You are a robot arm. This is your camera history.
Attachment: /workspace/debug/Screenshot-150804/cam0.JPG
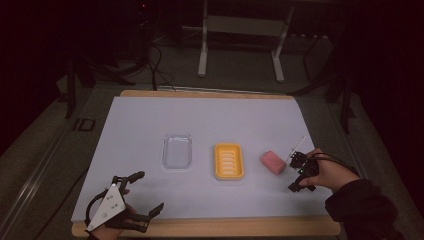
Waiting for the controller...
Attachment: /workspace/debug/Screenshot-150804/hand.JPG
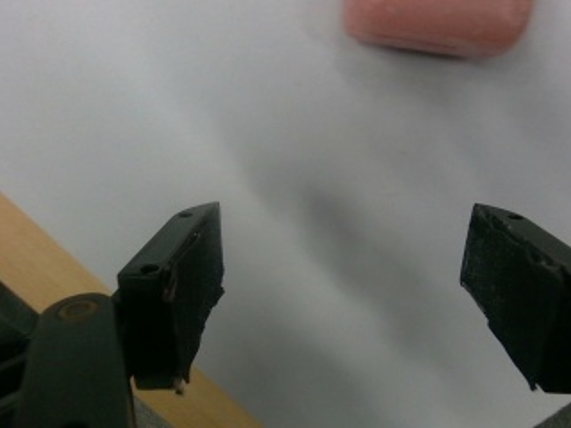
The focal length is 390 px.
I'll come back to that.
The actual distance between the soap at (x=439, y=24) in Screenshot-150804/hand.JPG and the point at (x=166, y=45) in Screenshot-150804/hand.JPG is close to 0.091 m.
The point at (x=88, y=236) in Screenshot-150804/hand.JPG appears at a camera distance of 0.158 m.
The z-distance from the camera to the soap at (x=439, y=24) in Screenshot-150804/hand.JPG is 0.105 m.
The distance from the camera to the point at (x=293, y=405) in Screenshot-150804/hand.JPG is 0.176 m.
